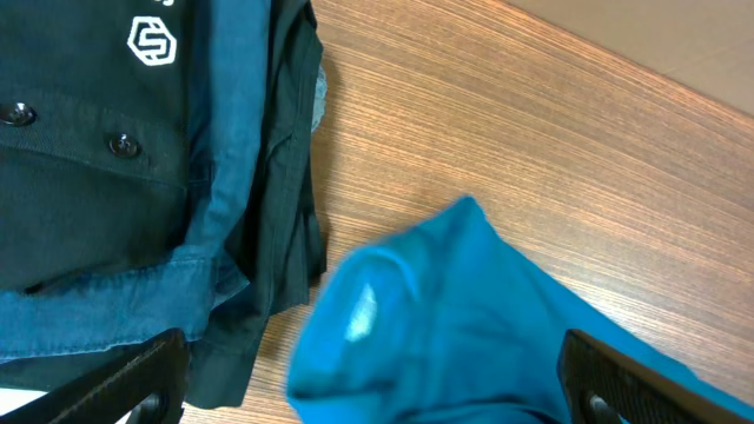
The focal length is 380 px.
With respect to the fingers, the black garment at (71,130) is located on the left.
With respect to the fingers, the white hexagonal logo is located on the left.
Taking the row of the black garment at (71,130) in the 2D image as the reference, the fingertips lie below it.
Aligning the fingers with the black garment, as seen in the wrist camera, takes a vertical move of 0.03 metres up.
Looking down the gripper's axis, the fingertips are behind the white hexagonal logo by 0.13 metres.
